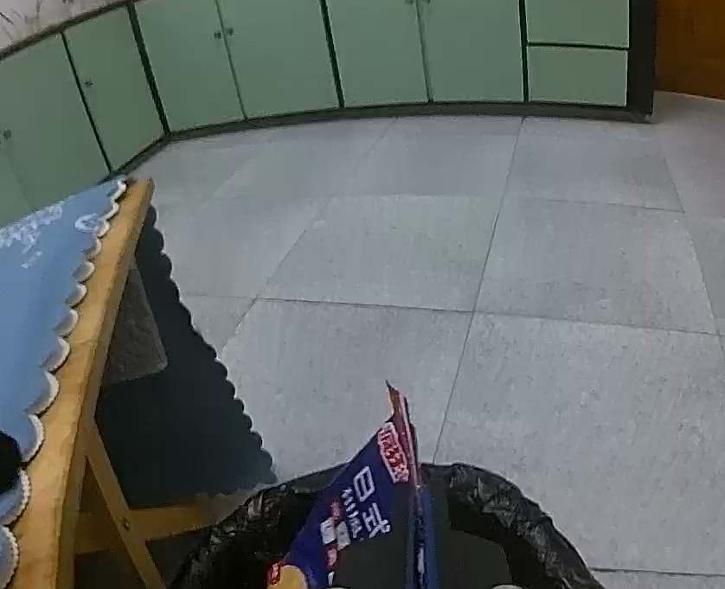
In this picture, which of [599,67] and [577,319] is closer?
[577,319]

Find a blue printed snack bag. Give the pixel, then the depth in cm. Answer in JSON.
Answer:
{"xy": [368, 506], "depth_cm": 13.4}

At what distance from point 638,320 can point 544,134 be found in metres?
0.988

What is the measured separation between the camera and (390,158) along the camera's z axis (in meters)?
1.707

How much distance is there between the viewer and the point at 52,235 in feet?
1.437

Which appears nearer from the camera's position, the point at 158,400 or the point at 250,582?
the point at 250,582

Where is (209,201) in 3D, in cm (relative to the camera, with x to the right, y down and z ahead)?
(-51.2, -31.6, 171.6)

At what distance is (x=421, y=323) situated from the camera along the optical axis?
1.024 metres

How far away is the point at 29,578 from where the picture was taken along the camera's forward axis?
0.176m

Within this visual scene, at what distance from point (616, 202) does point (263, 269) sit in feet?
3.037

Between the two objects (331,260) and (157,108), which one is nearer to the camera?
(331,260)

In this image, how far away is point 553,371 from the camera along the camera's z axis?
863mm

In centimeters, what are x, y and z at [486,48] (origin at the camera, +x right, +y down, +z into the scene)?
(42.5, -90.6, 175.2)

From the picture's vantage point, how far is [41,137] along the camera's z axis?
5.631 ft

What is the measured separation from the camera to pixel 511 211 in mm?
1307

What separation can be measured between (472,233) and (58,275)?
102.1cm

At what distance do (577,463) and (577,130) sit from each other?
1371 mm

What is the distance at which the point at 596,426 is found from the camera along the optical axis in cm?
75.2
